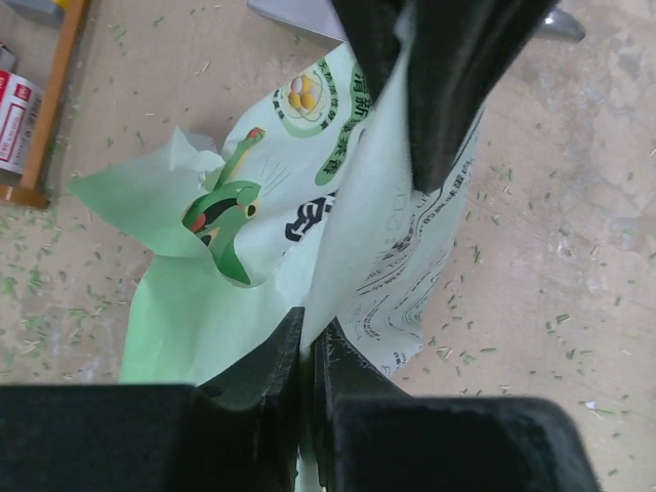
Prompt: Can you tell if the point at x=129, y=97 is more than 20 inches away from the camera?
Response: no

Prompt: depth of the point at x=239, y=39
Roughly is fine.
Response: 32 centimetres

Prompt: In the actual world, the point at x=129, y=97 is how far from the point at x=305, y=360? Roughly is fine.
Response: 31 centimetres

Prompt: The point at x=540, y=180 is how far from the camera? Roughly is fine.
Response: 29 centimetres

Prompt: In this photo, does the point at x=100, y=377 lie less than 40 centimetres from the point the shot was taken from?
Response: yes

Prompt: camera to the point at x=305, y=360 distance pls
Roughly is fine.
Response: 11 centimetres

